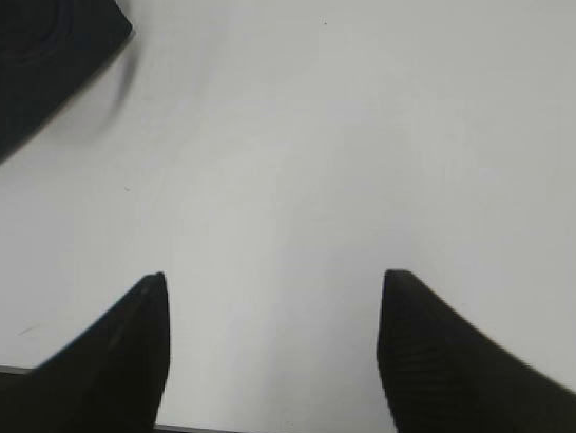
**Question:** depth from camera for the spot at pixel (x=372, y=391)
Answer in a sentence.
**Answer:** The spot at pixel (x=372, y=391) lies at roughly 31.9 centimetres from the camera.

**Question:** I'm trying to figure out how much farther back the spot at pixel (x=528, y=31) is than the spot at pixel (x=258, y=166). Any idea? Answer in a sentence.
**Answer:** From the camera, the spot at pixel (x=528, y=31) is more distant than the spot at pixel (x=258, y=166) by 8.6 centimetres.

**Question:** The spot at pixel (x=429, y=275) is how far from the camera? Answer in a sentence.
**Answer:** The scene depth at the spot at pixel (x=429, y=275) is 36.1 centimetres.

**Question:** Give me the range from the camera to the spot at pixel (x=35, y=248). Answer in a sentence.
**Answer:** Looking through the camera, the spot at pixel (x=35, y=248) is about 37.0 centimetres away.

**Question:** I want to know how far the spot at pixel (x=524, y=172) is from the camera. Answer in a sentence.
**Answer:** From the look of it, the spot at pixel (x=524, y=172) is 40.8 centimetres from the camera.

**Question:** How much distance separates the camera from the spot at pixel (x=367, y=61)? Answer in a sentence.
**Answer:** The camera is separated from the spot at pixel (x=367, y=61) by 47.5 centimetres.

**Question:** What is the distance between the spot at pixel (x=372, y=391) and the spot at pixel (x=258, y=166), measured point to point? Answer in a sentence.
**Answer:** A string stretched from the spot at pixel (x=372, y=391) to the spot at pixel (x=258, y=166) would measure 18.8 centimetres.

